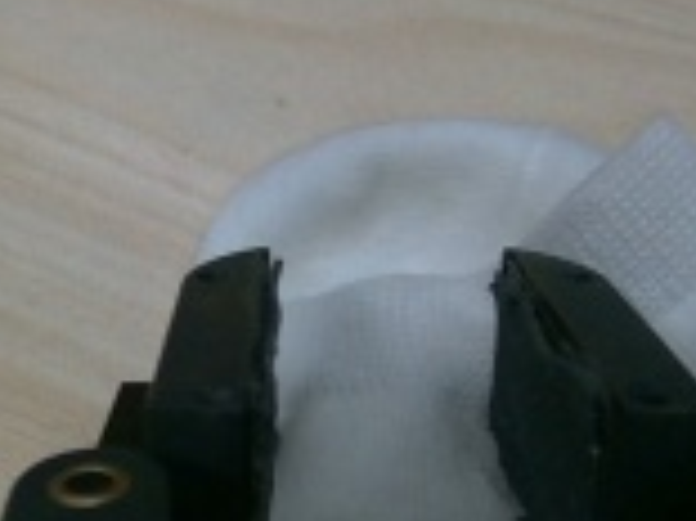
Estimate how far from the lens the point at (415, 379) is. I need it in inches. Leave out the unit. 3.9
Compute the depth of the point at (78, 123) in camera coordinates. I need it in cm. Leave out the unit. 14.9
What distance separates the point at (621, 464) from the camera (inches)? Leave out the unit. 2.7
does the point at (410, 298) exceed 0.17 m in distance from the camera Nope
